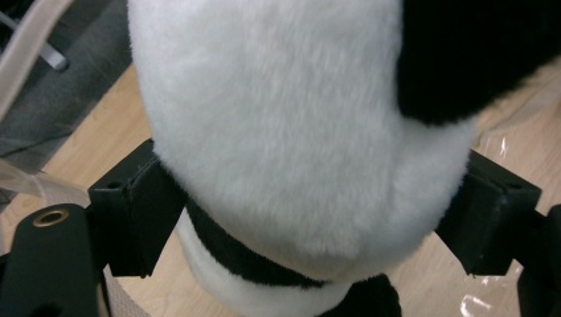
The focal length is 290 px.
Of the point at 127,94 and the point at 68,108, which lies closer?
the point at 127,94

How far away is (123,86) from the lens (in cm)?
38.4

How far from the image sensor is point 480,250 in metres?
0.071

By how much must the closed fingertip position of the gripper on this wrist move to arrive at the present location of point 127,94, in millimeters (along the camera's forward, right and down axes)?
(270, -207, -81)

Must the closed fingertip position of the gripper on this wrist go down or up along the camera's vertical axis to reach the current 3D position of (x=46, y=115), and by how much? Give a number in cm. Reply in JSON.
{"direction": "up", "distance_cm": 19.4}

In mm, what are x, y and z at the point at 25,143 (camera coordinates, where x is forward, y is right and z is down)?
(1271, -1138, -70)

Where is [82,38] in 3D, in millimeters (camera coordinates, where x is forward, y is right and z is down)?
(1413, -983, -597)

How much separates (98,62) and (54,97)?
256 millimetres

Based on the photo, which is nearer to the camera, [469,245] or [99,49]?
[469,245]

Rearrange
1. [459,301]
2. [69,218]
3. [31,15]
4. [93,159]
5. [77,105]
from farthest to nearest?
[77,105] > [93,159] > [459,301] > [31,15] > [69,218]

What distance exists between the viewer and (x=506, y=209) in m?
0.067

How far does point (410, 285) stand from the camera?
9.73 inches

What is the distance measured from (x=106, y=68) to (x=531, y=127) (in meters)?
1.533

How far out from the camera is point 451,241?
8.1 cm

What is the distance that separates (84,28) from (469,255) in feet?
6.063

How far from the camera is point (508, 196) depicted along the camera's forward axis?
6.6 cm

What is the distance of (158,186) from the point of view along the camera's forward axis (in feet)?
0.260

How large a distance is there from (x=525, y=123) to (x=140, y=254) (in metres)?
0.339

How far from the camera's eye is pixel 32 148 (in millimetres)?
1253

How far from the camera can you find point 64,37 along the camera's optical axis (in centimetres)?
144.2

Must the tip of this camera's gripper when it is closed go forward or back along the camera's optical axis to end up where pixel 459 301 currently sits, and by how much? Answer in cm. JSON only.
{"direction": "forward", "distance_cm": 13.0}

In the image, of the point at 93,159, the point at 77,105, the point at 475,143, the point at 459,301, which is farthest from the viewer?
the point at 77,105

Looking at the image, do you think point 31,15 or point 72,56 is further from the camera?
point 72,56

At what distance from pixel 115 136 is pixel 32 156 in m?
1.248

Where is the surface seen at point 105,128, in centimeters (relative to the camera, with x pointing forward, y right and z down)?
(36.5, -22.5, -3.9)

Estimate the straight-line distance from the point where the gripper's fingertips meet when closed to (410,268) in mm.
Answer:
206

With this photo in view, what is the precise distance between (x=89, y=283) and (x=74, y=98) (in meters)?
1.571
